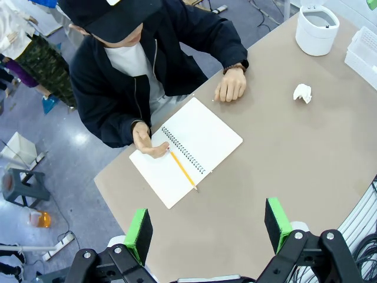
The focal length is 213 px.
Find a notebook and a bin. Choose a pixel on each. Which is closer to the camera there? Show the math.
Notebook: at (188, 150), depth ≈ 60.6 cm
Bin: at (317, 30), depth ≈ 50.1 cm
Comparison: 50.1 < 60.6
Closer to the camera: bin
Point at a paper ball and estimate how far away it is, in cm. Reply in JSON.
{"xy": [303, 92], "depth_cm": 55.4}
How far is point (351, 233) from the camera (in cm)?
51.2
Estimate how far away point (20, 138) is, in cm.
170.0
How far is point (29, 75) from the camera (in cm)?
149.6
